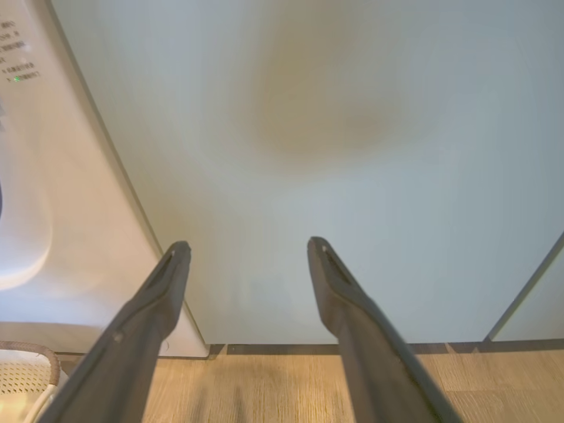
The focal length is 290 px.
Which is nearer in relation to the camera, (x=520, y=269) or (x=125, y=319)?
(x=125, y=319)

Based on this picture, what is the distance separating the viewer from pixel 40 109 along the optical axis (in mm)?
201

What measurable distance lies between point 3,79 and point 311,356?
54.9cm

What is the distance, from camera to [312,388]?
472 mm

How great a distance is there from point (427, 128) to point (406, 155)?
0.98 inches

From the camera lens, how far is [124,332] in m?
0.07

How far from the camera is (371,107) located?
215 millimetres

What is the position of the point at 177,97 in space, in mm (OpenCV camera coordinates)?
(-77, -84, 203)

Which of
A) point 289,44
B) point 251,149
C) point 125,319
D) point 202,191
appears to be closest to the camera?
point 125,319

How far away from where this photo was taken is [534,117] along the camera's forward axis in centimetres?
22.6

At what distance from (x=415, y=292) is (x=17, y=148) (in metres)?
0.46

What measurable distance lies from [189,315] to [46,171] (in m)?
0.26

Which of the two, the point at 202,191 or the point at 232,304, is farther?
the point at 232,304

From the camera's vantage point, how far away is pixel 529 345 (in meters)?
0.52

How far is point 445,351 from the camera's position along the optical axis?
514 mm

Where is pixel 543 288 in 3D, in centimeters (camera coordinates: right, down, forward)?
(31.2, 9.2, 36.2)

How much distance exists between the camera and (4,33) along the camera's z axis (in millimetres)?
167

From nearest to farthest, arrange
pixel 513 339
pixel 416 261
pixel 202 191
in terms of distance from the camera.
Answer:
pixel 202 191
pixel 416 261
pixel 513 339

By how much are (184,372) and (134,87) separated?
488 millimetres

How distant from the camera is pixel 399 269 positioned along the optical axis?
1.099 ft

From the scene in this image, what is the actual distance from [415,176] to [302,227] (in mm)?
109

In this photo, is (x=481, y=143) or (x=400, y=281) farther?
(x=400, y=281)

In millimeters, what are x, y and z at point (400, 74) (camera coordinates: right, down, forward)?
(80, -93, 201)
